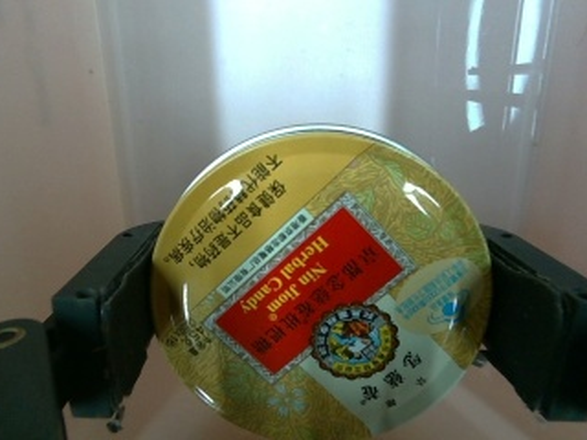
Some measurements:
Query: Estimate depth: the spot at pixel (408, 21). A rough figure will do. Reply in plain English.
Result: In camera coordinates, the spot at pixel (408, 21) has a depth of 5 in.
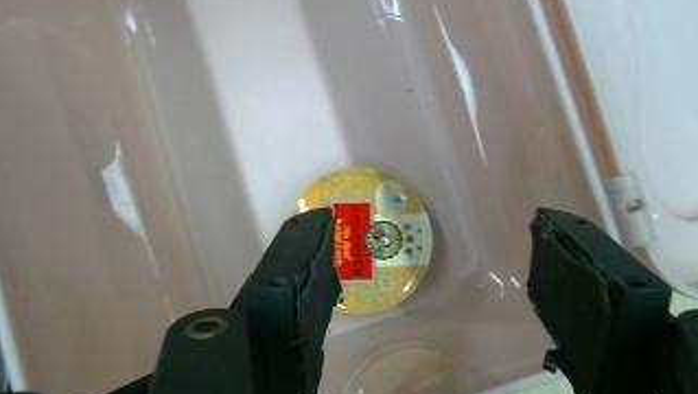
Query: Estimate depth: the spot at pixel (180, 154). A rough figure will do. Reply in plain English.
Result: In camera coordinates, the spot at pixel (180, 154) has a depth of 10 in.
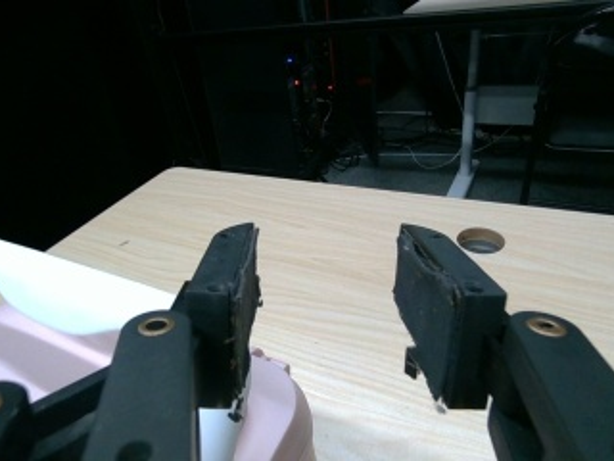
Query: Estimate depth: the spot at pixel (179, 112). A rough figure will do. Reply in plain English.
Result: In camera coordinates, the spot at pixel (179, 112) has a depth of 58 in.
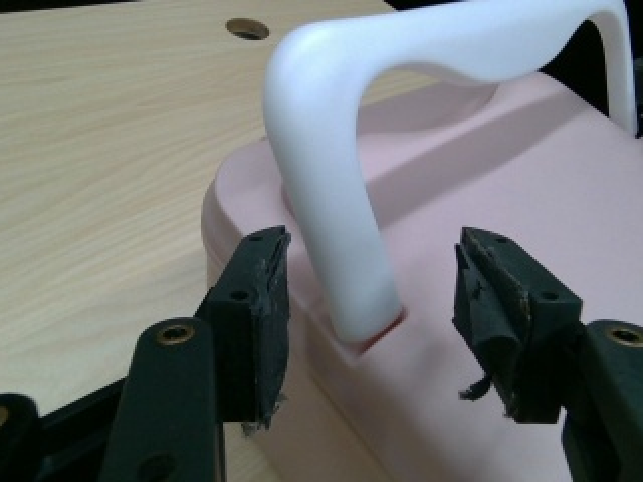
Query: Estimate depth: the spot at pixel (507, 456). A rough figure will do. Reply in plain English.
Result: In camera coordinates, the spot at pixel (507, 456) has a depth of 4 in.
